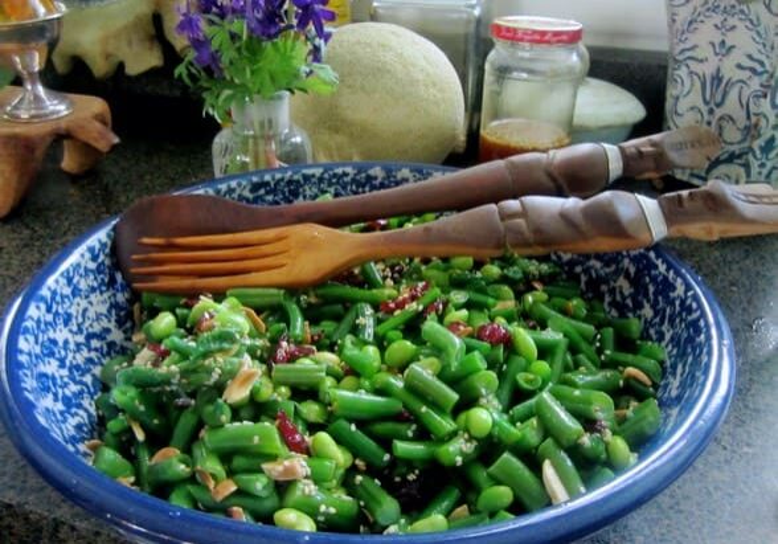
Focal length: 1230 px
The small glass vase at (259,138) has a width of 0.055 m.
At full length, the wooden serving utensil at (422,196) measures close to 0.333 m.
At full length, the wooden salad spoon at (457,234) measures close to 0.330 m.
